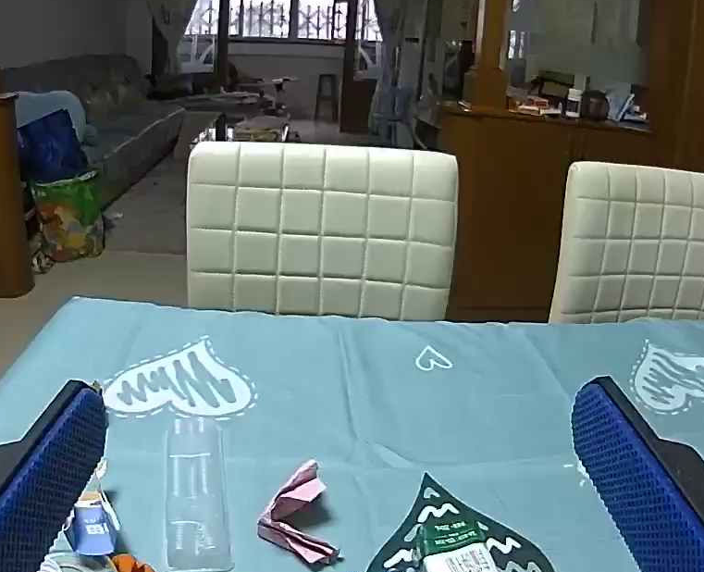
I need to know which is nearer the camera, the spot at x=620, y=237 or the blue tablecloth near x=432, y=407. If it isn't there, say "n/a".
the blue tablecloth near x=432, y=407
Locate the pink paper and estimate the distance from the camera (meters). If it isn't there, say "n/a".
x=278, y=524, 0.397 m
Find the distance between the spot at x=227, y=379 and the spot at x=128, y=351.
0.130 m
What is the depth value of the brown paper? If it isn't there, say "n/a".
n/a
Need depth of the spot at x=592, y=527 from the camera.
0.434 m
